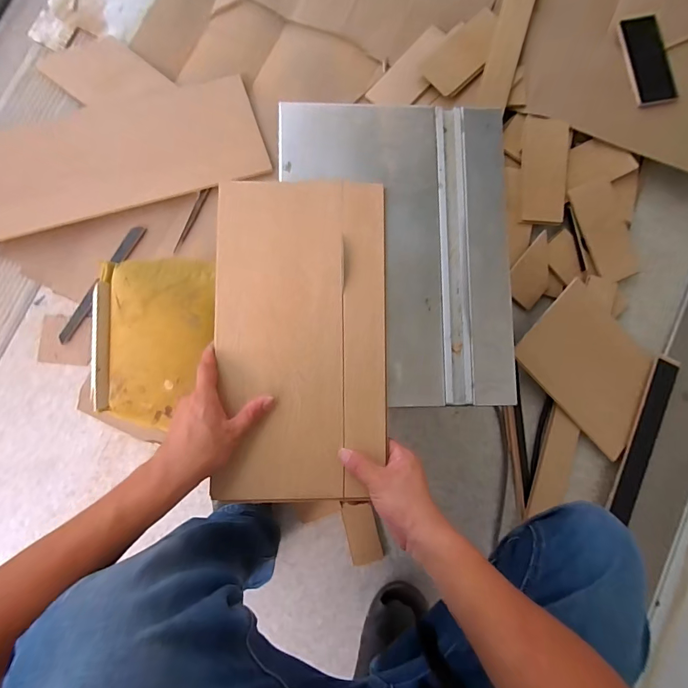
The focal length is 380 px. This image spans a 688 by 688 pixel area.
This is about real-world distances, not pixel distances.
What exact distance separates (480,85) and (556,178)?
255 millimetres

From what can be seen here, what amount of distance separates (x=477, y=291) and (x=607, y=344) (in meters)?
0.462

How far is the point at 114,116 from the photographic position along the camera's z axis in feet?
2.666

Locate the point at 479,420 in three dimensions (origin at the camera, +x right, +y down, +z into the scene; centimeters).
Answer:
(27.2, 15.5, 76.4)

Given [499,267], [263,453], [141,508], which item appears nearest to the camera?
[141,508]

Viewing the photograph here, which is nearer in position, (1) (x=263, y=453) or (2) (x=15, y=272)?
(1) (x=263, y=453)

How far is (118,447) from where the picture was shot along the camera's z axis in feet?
2.424

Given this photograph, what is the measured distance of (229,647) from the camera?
0.318 m

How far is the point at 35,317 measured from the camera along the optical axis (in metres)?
0.761

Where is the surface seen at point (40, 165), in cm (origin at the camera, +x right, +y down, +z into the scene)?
(-61.5, -35.9, 79.4)

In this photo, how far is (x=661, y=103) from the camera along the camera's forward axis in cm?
85.8

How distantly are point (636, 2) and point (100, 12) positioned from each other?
3.825ft

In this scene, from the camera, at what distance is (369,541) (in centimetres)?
72.6

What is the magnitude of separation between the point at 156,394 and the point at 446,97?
2.630 feet

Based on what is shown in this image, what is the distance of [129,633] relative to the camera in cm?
25.4

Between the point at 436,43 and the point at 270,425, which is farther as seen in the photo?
the point at 436,43

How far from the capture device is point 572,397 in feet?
2.531

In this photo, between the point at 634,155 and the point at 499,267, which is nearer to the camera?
the point at 499,267

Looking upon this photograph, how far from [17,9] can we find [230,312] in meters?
0.902

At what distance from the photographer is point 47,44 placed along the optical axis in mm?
810

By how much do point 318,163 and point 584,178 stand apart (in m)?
0.616

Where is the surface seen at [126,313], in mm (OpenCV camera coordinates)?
(-283, -39, 506)

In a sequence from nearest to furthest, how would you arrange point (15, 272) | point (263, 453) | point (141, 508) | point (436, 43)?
1. point (141, 508)
2. point (263, 453)
3. point (15, 272)
4. point (436, 43)
